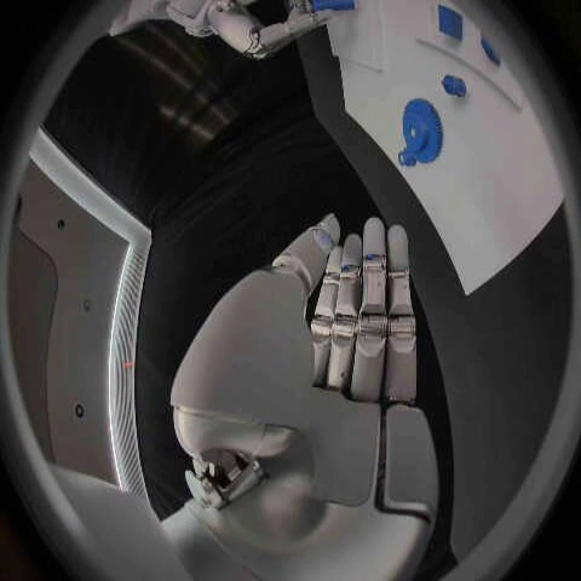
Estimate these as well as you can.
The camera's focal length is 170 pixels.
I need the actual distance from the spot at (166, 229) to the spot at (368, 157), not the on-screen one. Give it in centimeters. Approximately 174 cm.
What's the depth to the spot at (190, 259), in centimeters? Approximately 97 cm.
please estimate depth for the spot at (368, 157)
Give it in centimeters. Approximately 30 cm.
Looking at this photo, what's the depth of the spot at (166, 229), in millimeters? Approximately 1290 mm.
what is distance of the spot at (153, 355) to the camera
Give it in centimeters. Approximately 96 cm.
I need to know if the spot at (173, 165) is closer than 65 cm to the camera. No.
